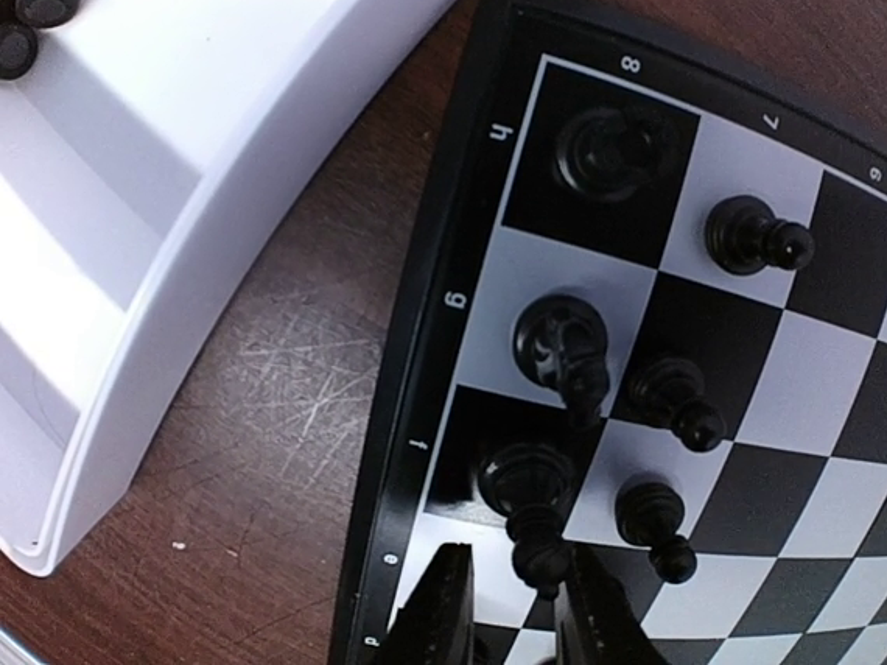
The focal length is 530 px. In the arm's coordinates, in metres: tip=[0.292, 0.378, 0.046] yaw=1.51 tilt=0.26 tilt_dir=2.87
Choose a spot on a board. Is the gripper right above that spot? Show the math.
Board: pixel (837, 505)
Going straight down, the gripper lands at: (509, 525)
Error right in the picture: about 0.089 m
Error up in the picture: about -0.010 m (as if seen from straight overhead; perspective puts the point's pixel above the landing spot)
Picture right, in the arm's axes = (cos(yaw), sin(yaw)) = (cos(1.51), sin(1.51)) = (0.061, 0.998)
Picture up, in the arm's axes = (-sin(yaw), cos(yaw)) = (-0.998, 0.061)
Move = error right * picture right + error up * picture up = 0.089 * (0.061, 0.998) + (-0.010) * (-0.998, 0.061) = (0.015, 0.088) m
Target = tip + move = (0.292, 0.378) + (0.015, 0.088) = (0.307, 0.466) m
Distance to move = sqrt(0.015^2 + 0.088^2) = 0.089 m
Lined up (within 0.02 m)? 0.089 >= 0.02, so no
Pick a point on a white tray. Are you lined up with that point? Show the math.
White tray: pixel (171, 120)
Going straight down, the gripper lands at: (509, 525)
Error right in the picture: about -0.075 m
Error up in the picture: about 0.092 m
Picture right, in the arm's axes = (cos(yaw), sin(yaw)) = (cos(1.51), sin(1.51)) = (0.061, 0.998)
Picture up, in the arm's axes = (-sin(yaw), cos(yaw)) = (-0.998, 0.061)
Move = error right * picture right + error up * picture up = -0.075 * (0.061, 0.998) + 0.092 * (-0.998, 0.061) = (-0.096, -0.069) m
Target = tip + move = (0.292, 0.378) + (-0.096, -0.069) = (0.196, 0.309) m
Distance to move = sqrt((-0.096)^2 + (-0.069)^2) = 0.118 m
Lined up (within 0.02 m)? 0.118 >= 0.02, so no
